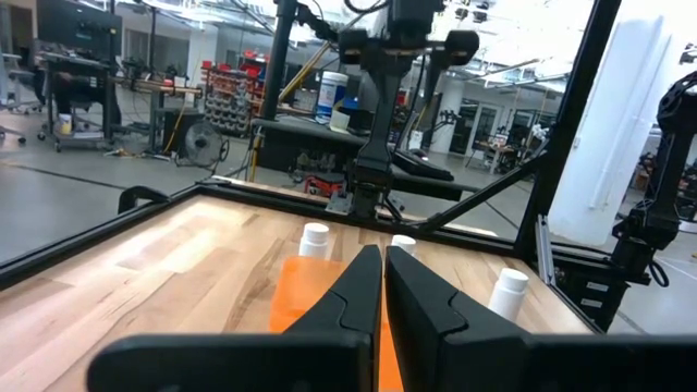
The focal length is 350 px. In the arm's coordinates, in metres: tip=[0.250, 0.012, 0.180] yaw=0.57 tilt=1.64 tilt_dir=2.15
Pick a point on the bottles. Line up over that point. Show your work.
Bottles: at (316, 240)
Where the gripper would land: below the image
Error right in the image ≈ -0.031 m
Error up in the image ≈ 0.361 m
Image right, in the arm's axes = (cos(yaw), sin(yaw)) = (cos(0.57), sin(0.57)) = (0.842, 0.540)
Image up, in the arm's axes = (-sin(yaw), cos(yaw)) = (-0.540, 0.842)
Move = error right * image right + error up * image up = -0.031 * (0.842, 0.540) + 0.361 * (-0.540, 0.842) = (-0.221, 0.287) m
New position = tip + move = (0.250, 0.012) + (-0.221, 0.287) = (0.029, 0.299) m
Distance to move = sqrt((-0.221)^2 + 0.287^2) = 0.362 m
Lined up before the move (within 0.02 m)? 0.362 >= 0.02, so no
